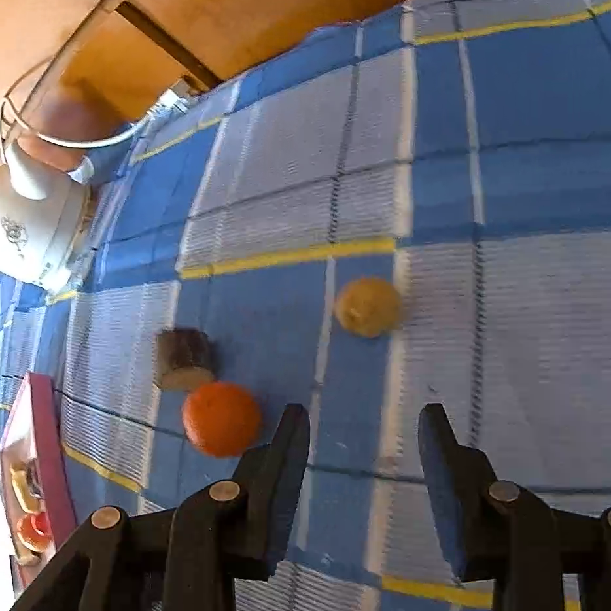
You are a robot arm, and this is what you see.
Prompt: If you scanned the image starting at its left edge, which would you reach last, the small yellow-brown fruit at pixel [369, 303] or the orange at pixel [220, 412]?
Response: The small yellow-brown fruit.

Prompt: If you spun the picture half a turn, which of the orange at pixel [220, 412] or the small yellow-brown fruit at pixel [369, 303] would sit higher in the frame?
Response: The orange.

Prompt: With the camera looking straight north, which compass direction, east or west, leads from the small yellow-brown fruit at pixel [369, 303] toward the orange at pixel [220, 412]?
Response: West.

